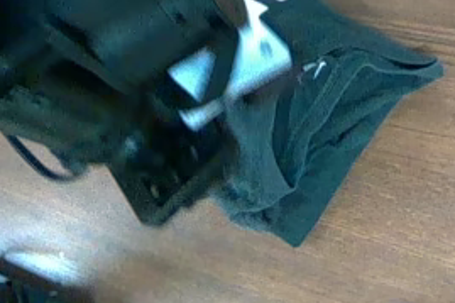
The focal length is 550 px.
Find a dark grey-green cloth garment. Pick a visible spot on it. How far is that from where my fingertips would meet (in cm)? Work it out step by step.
Where the fingertips would meet: pixel (254, 301), depth ~ 9.5 cm
Dark grey-green cloth garment: pixel (303, 132), depth ~ 50.3 cm
Forward = object depth - fingertip depth = 50.3 - 9.5 = 40.8 cm
Right of the fingertips ~ 4.4 cm
Down from the fingertips ~ -0.4 cm
Straight-line distance = sqrt(forward**2 + right**2 + down**2) = sqrt(40.8**2 + 4.4**2 + (-0.4)**2) = 41.0 cm
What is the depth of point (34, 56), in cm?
20.7
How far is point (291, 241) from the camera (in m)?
0.491
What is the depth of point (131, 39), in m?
0.214
